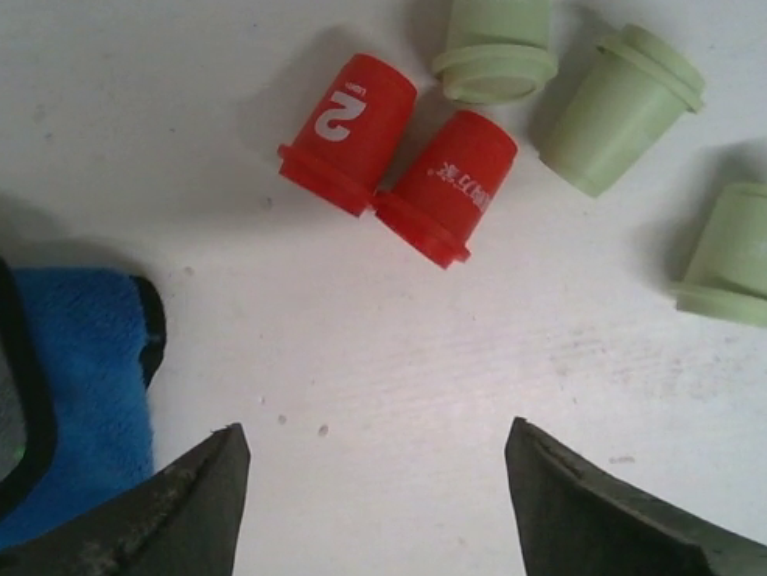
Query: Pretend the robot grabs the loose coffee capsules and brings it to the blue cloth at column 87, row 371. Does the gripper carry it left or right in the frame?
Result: left
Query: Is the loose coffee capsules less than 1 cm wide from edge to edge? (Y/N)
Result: N
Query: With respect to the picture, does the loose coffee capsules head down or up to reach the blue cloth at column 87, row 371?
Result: down
